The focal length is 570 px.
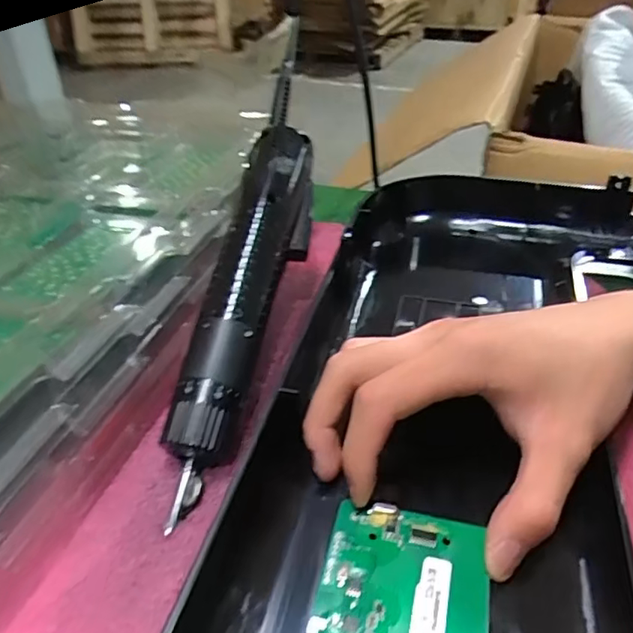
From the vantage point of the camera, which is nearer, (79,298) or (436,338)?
(436,338)

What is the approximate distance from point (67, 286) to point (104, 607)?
151mm

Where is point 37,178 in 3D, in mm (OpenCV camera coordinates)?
(-242, -119, 491)

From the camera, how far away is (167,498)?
252mm

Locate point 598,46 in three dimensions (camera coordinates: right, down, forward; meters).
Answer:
(0.374, -0.358, 0.750)

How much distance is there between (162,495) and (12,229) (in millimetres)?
192

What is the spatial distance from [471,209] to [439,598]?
11.32 inches

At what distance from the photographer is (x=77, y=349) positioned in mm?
250

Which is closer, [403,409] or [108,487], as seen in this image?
[403,409]

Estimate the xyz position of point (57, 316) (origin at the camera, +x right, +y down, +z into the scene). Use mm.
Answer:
(-123, 0, 269)

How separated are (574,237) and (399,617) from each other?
303mm

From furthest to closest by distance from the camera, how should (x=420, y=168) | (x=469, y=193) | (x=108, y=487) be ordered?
1. (x=420, y=168)
2. (x=469, y=193)
3. (x=108, y=487)

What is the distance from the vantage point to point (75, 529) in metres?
0.235

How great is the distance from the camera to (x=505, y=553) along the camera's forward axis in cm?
20.7

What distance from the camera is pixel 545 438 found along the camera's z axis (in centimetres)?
21.8

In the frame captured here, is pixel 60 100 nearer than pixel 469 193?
No

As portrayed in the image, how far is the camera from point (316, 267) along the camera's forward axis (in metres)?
0.394

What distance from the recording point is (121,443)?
0.272m

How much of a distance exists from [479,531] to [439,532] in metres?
0.016

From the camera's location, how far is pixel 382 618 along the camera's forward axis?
0.197 meters

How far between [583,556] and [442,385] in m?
0.085

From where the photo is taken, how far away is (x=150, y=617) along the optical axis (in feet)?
0.679

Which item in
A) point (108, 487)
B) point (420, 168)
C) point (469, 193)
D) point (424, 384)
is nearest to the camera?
point (424, 384)
